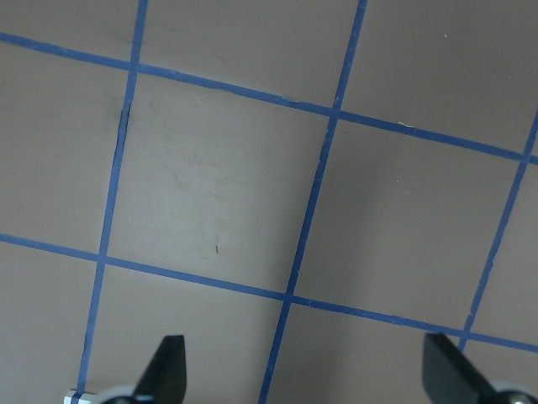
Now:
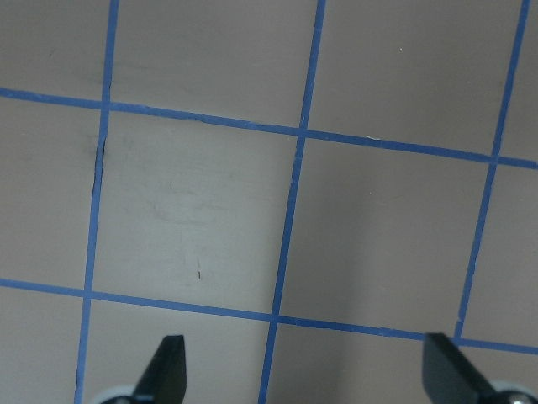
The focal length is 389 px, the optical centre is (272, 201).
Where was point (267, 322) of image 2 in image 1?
[281, 301]
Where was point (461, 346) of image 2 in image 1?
[469, 340]
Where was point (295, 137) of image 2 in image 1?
[327, 117]
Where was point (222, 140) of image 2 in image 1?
[252, 113]
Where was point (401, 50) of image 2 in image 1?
[445, 36]
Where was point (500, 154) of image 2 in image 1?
[532, 153]
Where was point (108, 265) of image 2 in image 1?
[125, 232]
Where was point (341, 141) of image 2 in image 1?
[374, 126]
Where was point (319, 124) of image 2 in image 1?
[353, 106]
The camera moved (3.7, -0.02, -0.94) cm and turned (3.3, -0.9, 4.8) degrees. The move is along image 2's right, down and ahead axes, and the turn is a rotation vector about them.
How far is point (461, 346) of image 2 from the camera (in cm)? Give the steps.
Same point in image 1: (469, 340)
Lens distortion: small
Without the rotation = (469, 340) rotated by (-3.3, 0.9, -4.8) degrees = (493, 349)
Parallax in x = 493 − 461 = 32 px
Pixels from centre = 493 − 272 = 221 px
Depth = (focal length × move right − pixels from centre × move ahead) / parallax = (389 × 3.7 − 221 × (-0.94)) / 32 = (1439.3 − (-207.74)) / 32 = 1647.04 / 32 = 51.5 cm
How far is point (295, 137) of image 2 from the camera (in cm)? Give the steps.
Same point in image 1: (327, 117)
Lens distortion: small
Without the rotation = (327, 117) rotated by (-3.3, 0.9, -4.8) degrees = (326, 136)
Parallax in x = 326 − 295 = 31 px
Pixels from centre = 326 − 272 = 54 px
Depth = (focal length × move right − pixels from centre × move ahead) / parallax = (389 × 3.7 − 54 × (-0.94)) / 31 = (1439.3 − (-50.76)) / 31 = 1490.06 / 31 = 48.1 cm
